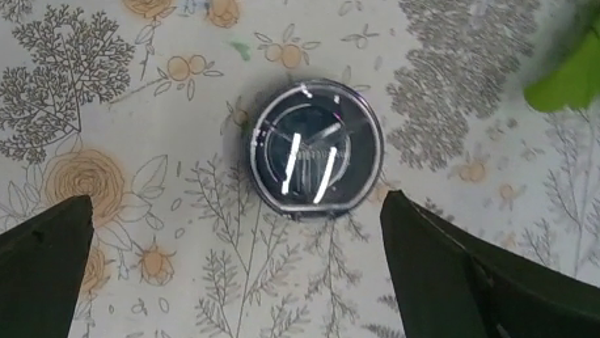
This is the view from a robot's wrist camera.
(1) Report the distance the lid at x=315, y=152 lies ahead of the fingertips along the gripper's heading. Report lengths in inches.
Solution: 3.4 in.
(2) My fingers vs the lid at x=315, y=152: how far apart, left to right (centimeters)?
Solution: 3.9 cm to the right.
